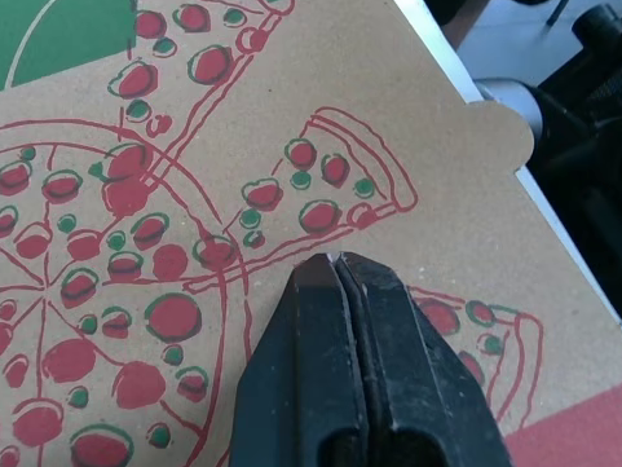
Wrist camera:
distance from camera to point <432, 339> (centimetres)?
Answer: 7.2cm
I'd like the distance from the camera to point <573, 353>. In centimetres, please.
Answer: 9.8cm
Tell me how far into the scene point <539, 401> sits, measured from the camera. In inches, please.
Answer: 3.7in
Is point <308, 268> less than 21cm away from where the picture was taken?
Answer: yes
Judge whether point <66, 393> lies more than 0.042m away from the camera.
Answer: yes
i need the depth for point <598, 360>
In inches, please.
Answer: 3.8in
